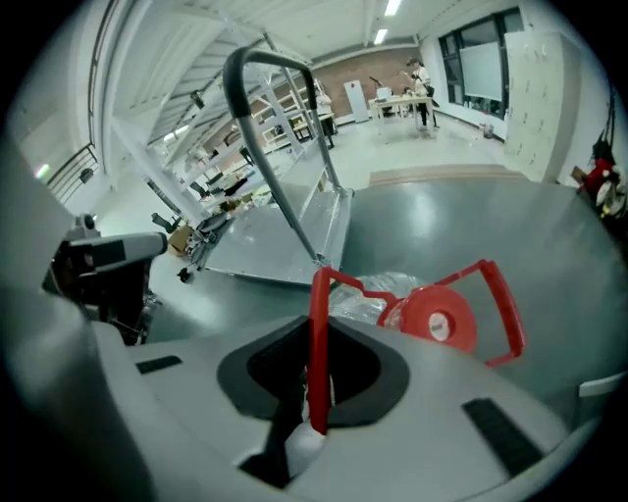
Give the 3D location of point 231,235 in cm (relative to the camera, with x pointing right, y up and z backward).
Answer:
(-71.3, 8.3, -113.2)

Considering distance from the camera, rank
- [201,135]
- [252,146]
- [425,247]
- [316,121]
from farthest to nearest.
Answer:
[201,135], [425,247], [316,121], [252,146]

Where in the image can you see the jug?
(363,295)

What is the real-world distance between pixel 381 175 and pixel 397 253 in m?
1.225

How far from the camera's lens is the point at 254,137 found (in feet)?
0.795

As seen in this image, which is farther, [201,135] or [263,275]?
[201,135]

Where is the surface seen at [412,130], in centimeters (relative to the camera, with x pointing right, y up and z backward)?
(212.4, 254.6, -243.3)

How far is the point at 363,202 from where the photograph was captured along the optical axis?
102.3 cm

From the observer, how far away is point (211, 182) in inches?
72.44

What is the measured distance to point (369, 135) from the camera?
9.713ft

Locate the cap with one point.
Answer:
(437,320)

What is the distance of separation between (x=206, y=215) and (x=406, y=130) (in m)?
4.392

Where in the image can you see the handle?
(318, 333)

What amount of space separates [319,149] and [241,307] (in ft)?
3.352

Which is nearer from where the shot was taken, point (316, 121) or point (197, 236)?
point (316, 121)

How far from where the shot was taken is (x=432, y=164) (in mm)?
1494

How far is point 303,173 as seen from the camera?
0.481 metres

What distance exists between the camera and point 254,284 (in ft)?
3.071

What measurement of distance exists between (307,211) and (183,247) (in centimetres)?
219.9

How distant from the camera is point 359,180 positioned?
1.828m
